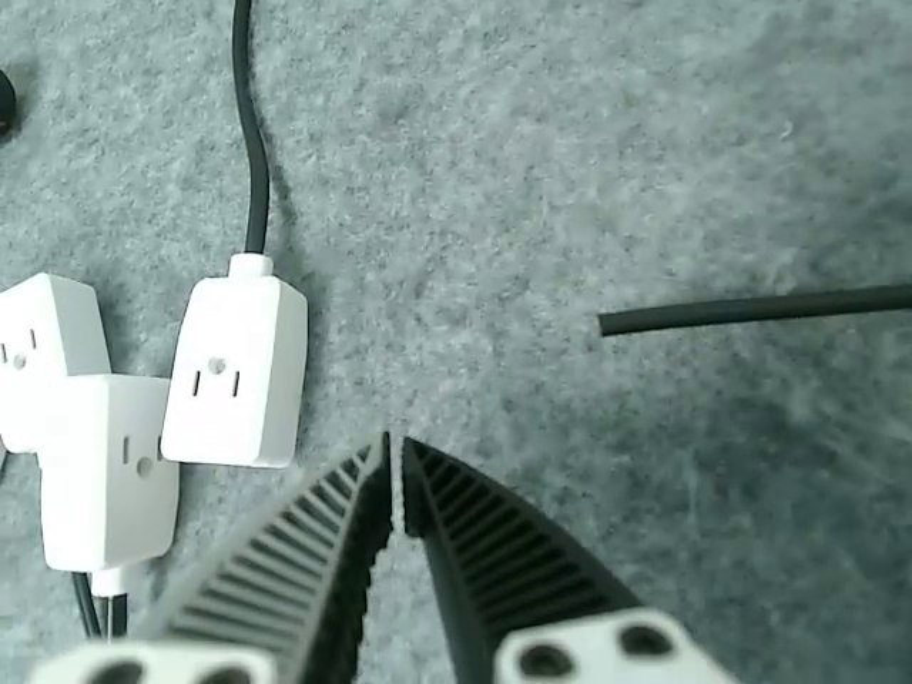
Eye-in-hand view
> To bring the white socket block at (52, 334) toward the white plug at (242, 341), should the gripper drag it rightward in the image? Return JSON.
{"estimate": "yes"}
> Shove the white socket block at (52, 334) toward the white plug: does it go right or left in this picture? Return JSON.
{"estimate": "right"}
